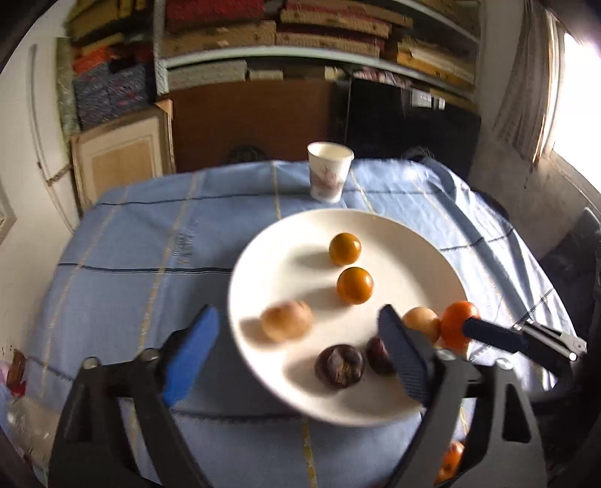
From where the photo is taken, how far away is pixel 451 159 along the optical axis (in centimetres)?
116.4

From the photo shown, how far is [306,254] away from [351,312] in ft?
0.289

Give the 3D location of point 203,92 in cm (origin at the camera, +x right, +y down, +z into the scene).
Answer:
(-44.7, -73.7, 84.8)

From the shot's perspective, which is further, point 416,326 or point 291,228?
point 291,228

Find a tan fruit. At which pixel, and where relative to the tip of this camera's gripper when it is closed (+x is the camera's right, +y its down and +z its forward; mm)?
(288, 320), offset (-7, 23, 47)

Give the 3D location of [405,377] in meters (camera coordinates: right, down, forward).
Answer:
(0.045, 0.054, 0.077)

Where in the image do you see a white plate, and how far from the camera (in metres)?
(413, 240), 0.279 metres

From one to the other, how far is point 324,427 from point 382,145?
1242 mm

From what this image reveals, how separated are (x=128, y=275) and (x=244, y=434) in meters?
0.236

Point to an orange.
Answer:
(459, 325)

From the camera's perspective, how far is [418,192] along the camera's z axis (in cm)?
43.8

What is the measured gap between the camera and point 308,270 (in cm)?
26.5

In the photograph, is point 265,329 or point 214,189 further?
point 214,189

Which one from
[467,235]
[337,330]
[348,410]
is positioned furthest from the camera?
[467,235]

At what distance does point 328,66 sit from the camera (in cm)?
92.7

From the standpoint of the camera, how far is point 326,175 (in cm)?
34.0

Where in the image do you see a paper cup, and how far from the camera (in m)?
[329,170], 0.333 m

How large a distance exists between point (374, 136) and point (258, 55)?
2.353 feet

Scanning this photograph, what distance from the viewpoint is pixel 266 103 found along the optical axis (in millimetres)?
949

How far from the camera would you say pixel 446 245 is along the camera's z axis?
12.63 inches

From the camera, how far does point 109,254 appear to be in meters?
0.262
